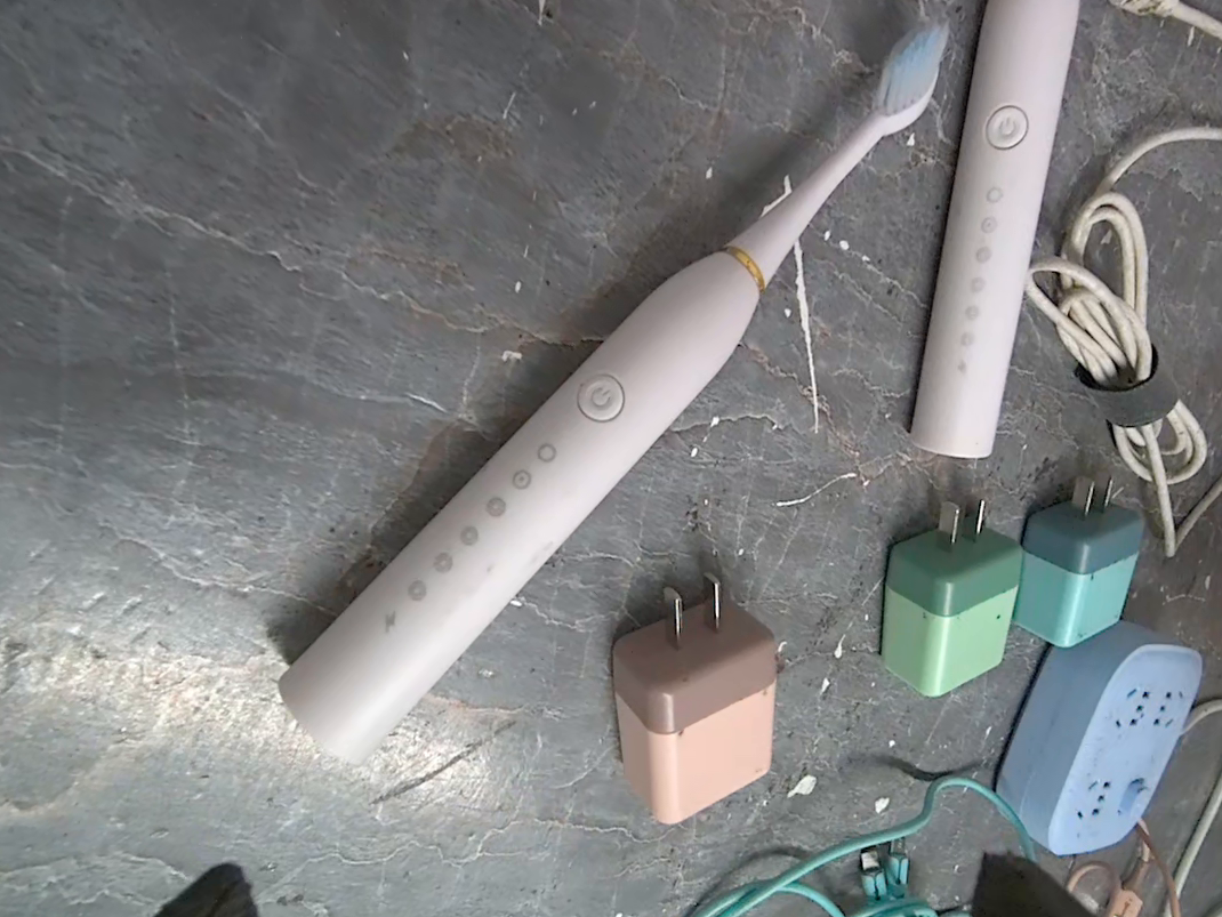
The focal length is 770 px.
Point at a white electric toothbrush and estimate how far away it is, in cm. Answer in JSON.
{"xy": [467, 563], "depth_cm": 16.1}
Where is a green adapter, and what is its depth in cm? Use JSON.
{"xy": [955, 573], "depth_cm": 24.8}
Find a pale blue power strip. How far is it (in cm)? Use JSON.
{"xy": [1107, 706], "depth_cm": 32.0}
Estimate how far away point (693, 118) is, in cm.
18.3
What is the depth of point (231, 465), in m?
0.153
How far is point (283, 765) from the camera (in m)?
0.176
